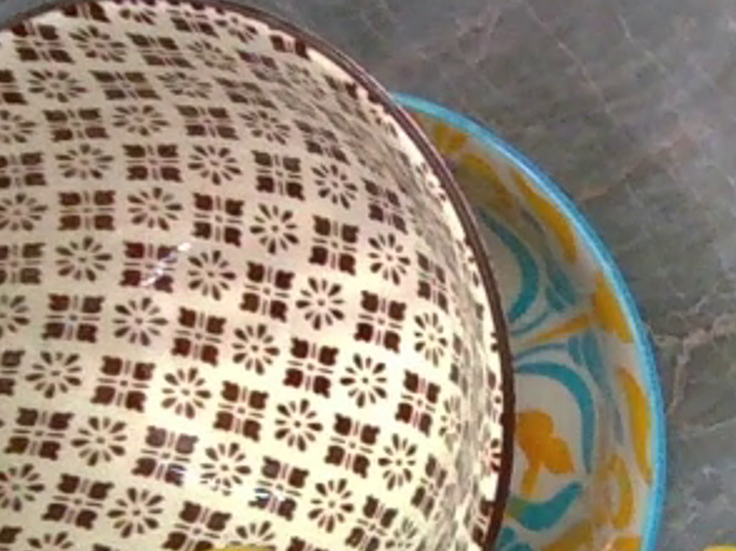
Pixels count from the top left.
camera to the blue-and-yellow patterned bowl @ (564,462) distance pls
Use millimetres.
Answer: 202 millimetres
Camera-to-pixel (178,464) range (millimetres)?
Answer: 191 millimetres
Checking: how far is pixel (76,279) from my camera right now (millimetres)?
Answer: 184 millimetres
How far away does pixel (31,371) sit from the point where this was shot (millimetres)?
Answer: 185 millimetres
